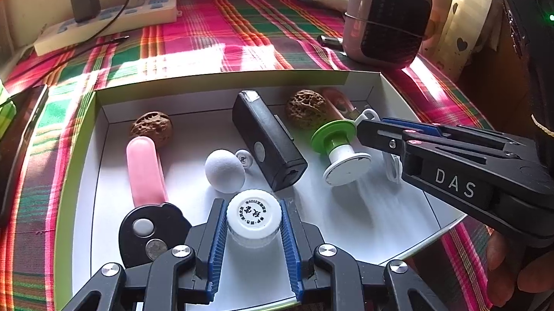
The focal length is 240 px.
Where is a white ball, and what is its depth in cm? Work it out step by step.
Position in the image: (224, 168)
Edge pixels: (205, 171), (244, 171)
Size in the image = 244 - 205 = 39 px
Physical size ≈ 2.2 cm
Distance = focal length · physical size / size in the image = 240 · 2.2 / 39 = 13.5 cm
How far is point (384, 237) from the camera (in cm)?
12.8
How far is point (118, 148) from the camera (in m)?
0.151
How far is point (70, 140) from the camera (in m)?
0.154
